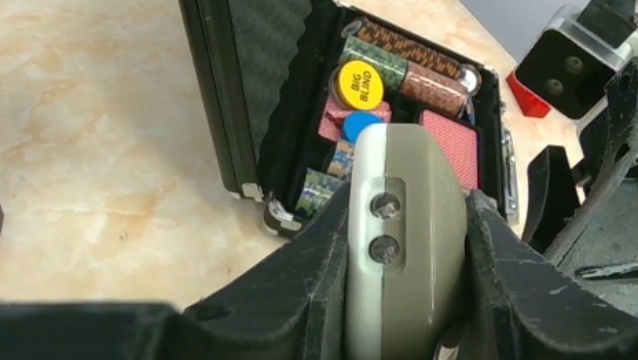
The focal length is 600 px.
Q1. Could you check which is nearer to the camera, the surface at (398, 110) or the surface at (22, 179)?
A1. The surface at (22, 179).

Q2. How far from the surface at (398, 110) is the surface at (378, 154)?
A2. Close to 0.496 m.

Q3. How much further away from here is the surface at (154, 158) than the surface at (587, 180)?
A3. It's 0.241 m deeper.

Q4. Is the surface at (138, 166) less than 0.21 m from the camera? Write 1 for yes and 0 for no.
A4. 0

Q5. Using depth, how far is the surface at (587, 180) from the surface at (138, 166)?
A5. Just about 0.344 m.

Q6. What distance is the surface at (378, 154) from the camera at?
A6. I'd estimate 0.108 m.

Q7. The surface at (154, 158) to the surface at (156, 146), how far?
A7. Best guess: 0.013 m.

